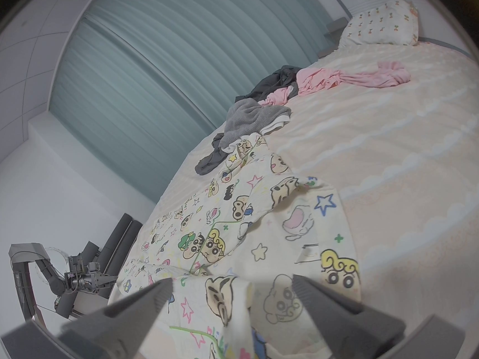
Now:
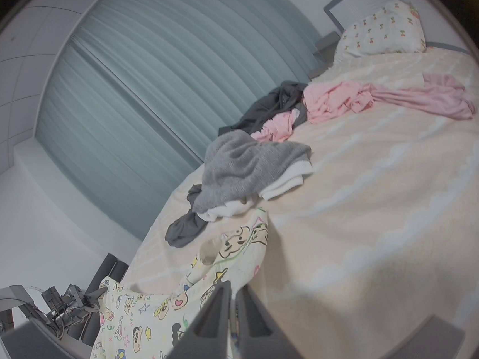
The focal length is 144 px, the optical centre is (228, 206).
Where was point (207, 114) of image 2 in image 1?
[221, 84]
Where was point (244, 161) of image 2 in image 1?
[252, 115]
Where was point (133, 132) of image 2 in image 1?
[151, 100]
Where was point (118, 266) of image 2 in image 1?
[133, 225]
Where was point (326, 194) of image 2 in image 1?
[291, 127]
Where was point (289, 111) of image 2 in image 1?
[286, 87]
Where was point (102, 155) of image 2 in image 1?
[120, 122]
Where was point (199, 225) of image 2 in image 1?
[222, 155]
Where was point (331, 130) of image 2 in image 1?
[307, 100]
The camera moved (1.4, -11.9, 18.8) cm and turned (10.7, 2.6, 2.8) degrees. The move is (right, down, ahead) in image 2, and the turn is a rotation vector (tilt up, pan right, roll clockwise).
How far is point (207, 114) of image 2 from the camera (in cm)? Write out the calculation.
In image 1: (221, 84)
Lens distortion: too large to triangulate
Depth by eye ≈ 112.4 cm
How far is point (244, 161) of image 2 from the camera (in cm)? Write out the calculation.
In image 1: (252, 115)
Lens distortion: too large to triangulate
Depth by eye ≈ 22.6 cm
